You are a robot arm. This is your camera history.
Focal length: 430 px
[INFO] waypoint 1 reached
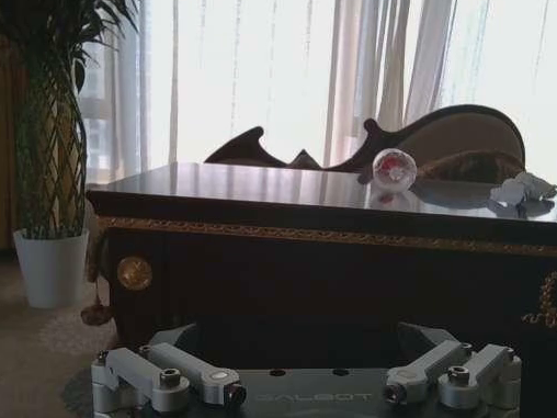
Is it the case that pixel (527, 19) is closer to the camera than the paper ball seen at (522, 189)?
no

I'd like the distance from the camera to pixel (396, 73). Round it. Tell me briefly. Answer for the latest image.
It's 2.7 meters away.

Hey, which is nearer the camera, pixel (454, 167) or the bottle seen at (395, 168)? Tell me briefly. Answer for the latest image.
The bottle seen at (395, 168) is nearer the lens.

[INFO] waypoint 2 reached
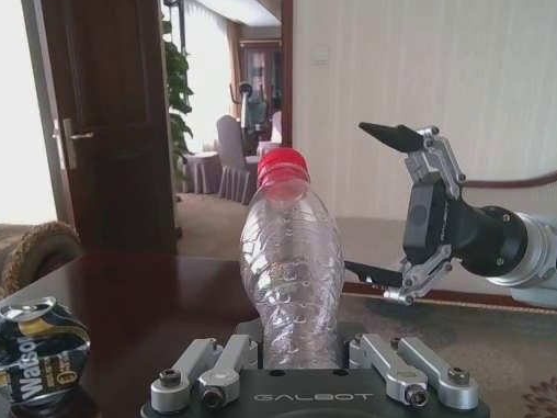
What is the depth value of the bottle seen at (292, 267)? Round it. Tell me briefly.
Around 0.2 meters.

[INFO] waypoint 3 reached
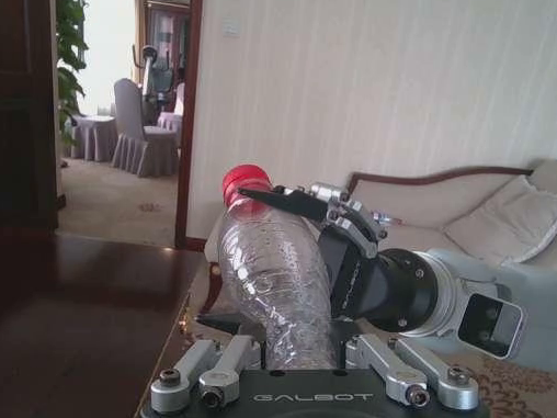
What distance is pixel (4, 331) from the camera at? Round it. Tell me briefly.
Roughly 0.5 meters from the viewpoint.

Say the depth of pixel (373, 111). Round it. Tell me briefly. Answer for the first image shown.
It's roughly 2.8 meters from the lens.

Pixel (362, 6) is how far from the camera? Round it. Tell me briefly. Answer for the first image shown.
It's 2.7 meters away.

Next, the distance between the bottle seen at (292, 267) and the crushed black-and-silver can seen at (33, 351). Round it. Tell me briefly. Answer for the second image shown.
0.4 meters or so.

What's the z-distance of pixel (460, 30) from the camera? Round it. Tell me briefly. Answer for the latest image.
2.4 meters.

